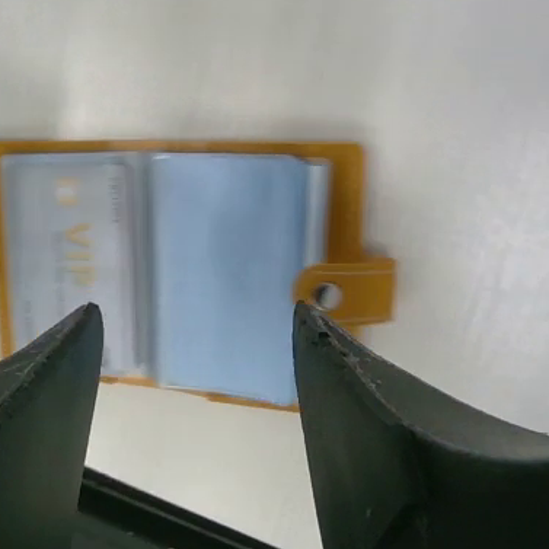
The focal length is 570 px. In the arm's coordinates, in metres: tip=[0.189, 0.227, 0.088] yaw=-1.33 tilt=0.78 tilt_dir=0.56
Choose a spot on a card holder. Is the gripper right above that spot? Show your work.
Card holder: at (197, 241)
Going straight down, the gripper lands at: (256, 265)
Error right in the picture ≈ -0.024 m
Error up in the picture ≈ 0.008 m
Picture right, in the arm's axes = (cos(yaw), sin(yaw)) = (cos(-1.33), sin(-1.33)) = (0.238, -0.971)
Picture up, in the arm's axes = (-sin(yaw), cos(yaw)) = (0.971, 0.238)
Move = error right * picture right + error up * picture up = -0.024 * (0.238, -0.971) + 0.008 * (0.971, 0.238) = (0.002, 0.025) m
New position = tip + move = (0.189, 0.227) + (0.002, 0.025) = (0.191, 0.252) m
Distance to move = sqrt(0.002^2 + 0.025^2) = 0.025 m
Lined up (within 0.02 m)? 0.025 >= 0.02, so no
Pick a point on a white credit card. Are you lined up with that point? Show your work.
White credit card: at (67, 201)
Going straight down, the gripper lands at: (256, 265)
Error right in the picture ≈ -0.081 m
Error up in the picture ≈ 0.022 m
Picture right, in the arm's axes = (cos(yaw), sin(yaw)) = (cos(-1.33), sin(-1.33)) = (0.238, -0.971)
Picture up, in the arm's axes = (-sin(yaw), cos(yaw)) = (0.971, 0.238)
Move = error right * picture right + error up * picture up = -0.081 * (0.238, -0.971) + 0.022 * (0.971, 0.238) = (0.002, 0.084) m
New position = tip + move = (0.189, 0.227) + (0.002, 0.084) = (0.191, 0.311) m
Distance to move = sqrt(0.002^2 + 0.084^2) = 0.084 m
Lined up (within 0.02 m)? 0.084 >= 0.02, so no
